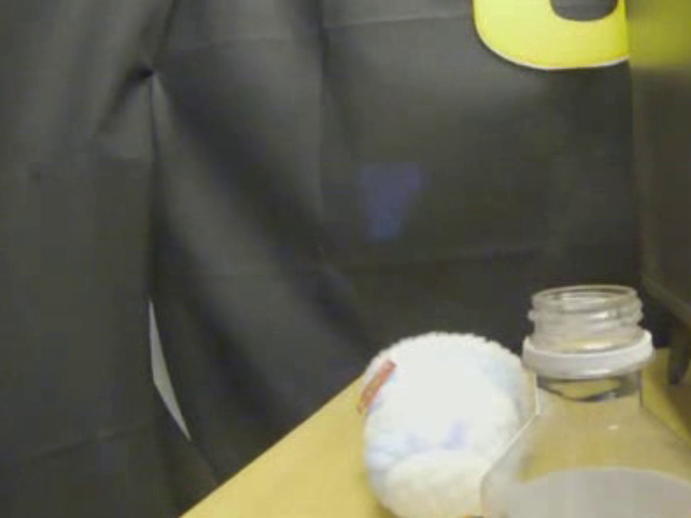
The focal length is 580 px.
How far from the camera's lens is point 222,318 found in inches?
35.47

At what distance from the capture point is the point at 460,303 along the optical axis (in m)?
0.81

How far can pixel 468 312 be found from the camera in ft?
2.66

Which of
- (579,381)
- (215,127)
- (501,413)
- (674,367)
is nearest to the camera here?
(579,381)

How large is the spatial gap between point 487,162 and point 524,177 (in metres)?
0.06

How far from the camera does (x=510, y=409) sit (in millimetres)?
378

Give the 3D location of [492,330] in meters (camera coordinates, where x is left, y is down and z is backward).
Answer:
(-0.212, 0.120, -0.802)

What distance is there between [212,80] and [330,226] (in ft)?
1.14

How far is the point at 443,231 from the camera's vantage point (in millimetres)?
804

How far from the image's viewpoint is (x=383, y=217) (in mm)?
829

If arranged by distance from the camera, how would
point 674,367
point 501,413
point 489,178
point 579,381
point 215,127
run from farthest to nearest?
1. point 215,127
2. point 489,178
3. point 674,367
4. point 501,413
5. point 579,381

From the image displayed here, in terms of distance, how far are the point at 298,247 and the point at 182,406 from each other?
0.39 meters

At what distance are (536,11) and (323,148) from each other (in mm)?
393

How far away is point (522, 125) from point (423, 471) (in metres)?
0.58

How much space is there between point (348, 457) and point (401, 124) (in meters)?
0.52

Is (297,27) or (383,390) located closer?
(383,390)

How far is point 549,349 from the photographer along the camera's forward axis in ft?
0.39

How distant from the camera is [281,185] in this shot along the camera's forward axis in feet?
2.84

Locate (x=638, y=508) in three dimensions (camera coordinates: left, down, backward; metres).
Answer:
(-0.058, 0.064, -0.100)

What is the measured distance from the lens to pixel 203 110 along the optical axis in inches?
35.33

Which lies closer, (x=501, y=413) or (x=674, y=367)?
(x=501, y=413)

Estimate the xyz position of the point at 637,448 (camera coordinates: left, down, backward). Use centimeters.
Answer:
(-6.2, 5.0, -10.8)

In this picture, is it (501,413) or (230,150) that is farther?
(230,150)
